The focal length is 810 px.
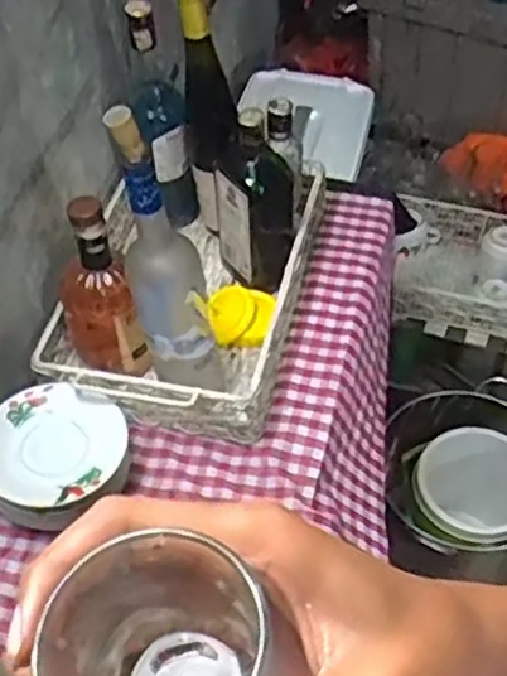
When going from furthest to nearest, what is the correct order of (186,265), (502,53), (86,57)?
1. (502,53)
2. (86,57)
3. (186,265)

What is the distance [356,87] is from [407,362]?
1.944 ft

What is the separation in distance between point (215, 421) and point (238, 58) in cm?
108.6

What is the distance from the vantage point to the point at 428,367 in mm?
1787

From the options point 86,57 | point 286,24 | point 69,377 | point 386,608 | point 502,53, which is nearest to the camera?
point 386,608

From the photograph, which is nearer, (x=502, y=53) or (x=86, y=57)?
(x=86, y=57)

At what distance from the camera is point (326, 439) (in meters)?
0.91

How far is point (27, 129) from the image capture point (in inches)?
34.98

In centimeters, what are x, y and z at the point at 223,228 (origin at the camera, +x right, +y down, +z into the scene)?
(-3.6, -13.5, 102.8)

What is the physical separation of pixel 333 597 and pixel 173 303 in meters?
0.62

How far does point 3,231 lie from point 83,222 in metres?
0.08

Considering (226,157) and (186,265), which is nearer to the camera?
(186,265)

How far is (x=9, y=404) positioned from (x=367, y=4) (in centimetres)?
122.1

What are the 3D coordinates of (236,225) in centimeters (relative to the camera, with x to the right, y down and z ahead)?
(-2.0, -13.6, 99.5)

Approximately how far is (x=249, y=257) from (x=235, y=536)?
0.82 meters

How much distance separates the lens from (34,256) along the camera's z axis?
37.10 inches

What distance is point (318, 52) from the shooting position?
1879 mm

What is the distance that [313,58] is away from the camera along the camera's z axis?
189.0cm

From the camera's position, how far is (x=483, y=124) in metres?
1.88

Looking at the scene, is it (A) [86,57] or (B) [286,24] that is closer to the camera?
(A) [86,57]

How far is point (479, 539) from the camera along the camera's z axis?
1.35m

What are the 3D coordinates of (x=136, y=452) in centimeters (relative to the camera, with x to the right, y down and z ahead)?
(-13.1, 12.9, 90.9)

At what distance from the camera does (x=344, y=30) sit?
5.980ft
